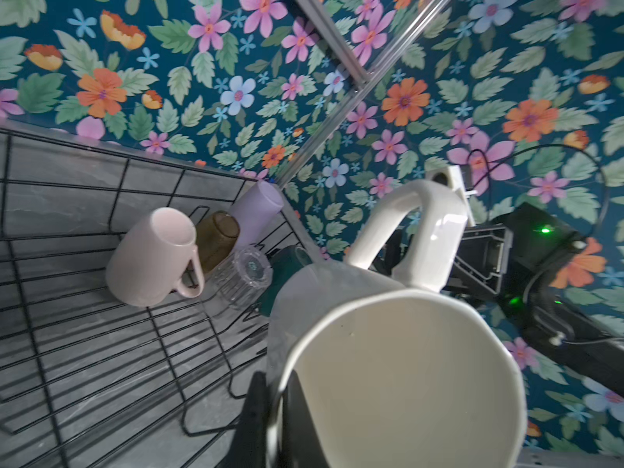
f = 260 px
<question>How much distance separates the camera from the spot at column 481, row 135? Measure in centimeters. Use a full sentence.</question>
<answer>The range from the camera to the spot at column 481, row 135 is 70.3 centimeters.</answer>
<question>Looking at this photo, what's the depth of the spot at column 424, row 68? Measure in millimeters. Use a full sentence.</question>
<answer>The distance between the lens and the spot at column 424, row 68 is 758 millimeters.</answer>
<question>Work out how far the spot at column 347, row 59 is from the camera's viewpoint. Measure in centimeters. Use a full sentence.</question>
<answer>Measured from the camera, the spot at column 347, row 59 is 67.8 centimeters away.</answer>
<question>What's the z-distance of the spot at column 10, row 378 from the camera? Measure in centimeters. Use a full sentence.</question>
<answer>Relative to the camera, the spot at column 10, row 378 sits at a depth of 19.8 centimeters.</answer>
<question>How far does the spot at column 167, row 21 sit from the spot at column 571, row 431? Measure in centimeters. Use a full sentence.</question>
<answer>From the spot at column 571, row 431 to the spot at column 167, row 21 it is 109.9 centimeters.</answer>
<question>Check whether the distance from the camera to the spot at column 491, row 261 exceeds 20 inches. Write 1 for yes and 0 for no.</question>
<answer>0</answer>
